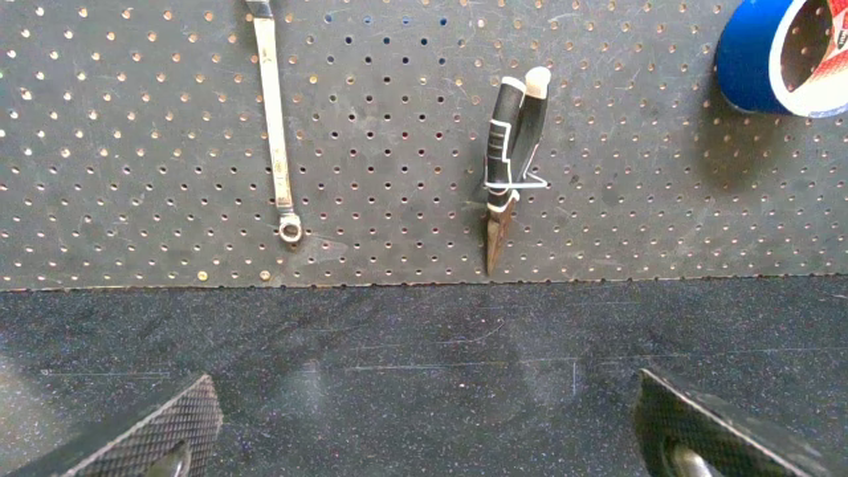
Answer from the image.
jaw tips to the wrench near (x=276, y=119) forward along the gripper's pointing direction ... 23.8 cm
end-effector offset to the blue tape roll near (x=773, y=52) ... 21.6 cm right; 6.0 cm up; 24.4 cm forward
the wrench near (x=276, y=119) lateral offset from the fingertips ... 11.6 cm left
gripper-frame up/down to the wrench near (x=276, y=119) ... 1.3 cm up
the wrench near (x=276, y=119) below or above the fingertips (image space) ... above
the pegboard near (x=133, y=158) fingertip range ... 32.2 cm
